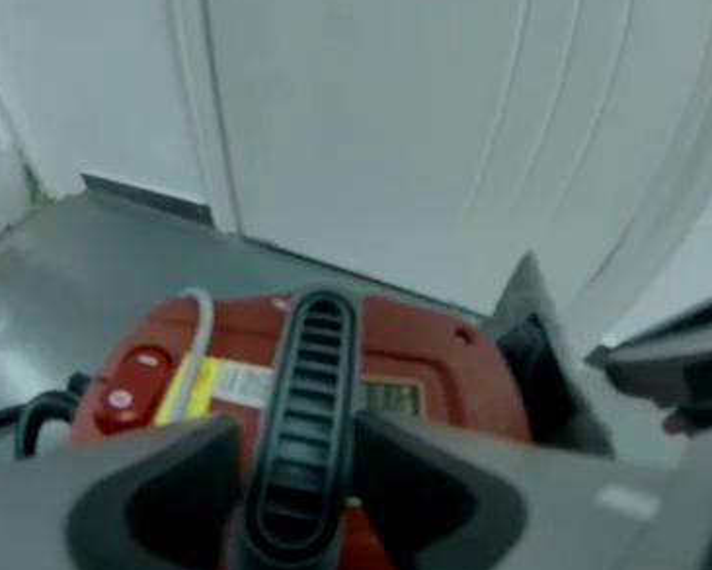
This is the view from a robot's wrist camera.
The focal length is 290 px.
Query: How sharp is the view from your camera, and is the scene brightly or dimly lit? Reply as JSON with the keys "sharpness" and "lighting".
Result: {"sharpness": "somewhat blurry", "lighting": "fairly dim"}
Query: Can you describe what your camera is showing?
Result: A gripper is positioned over a machine with a coloured casing and a ribbed handle, which sits on a grey floor near a pale door and wall.
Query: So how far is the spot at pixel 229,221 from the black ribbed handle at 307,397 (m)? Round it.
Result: ~0.80 metres
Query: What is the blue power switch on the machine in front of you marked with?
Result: The switch is red, not blue, and it has white I and O style markings.
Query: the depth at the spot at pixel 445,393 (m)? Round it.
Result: 0.15 metres or so.
